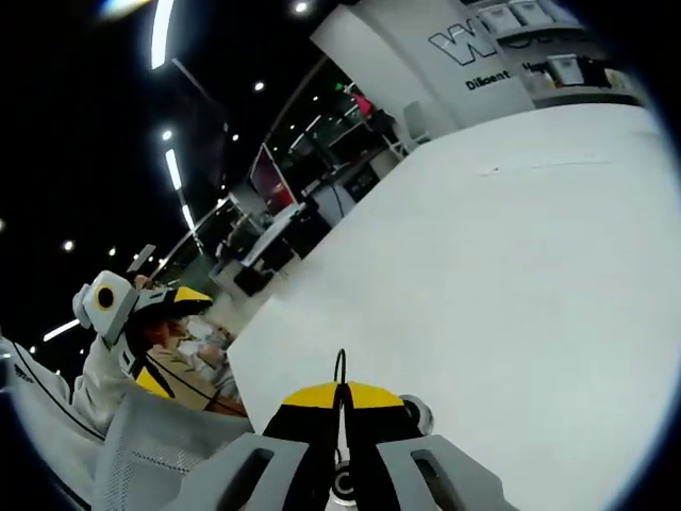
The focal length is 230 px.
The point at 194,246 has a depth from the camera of 13 ft.
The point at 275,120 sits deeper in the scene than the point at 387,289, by 10 ft.
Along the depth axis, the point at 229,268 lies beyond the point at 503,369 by 11 ft.
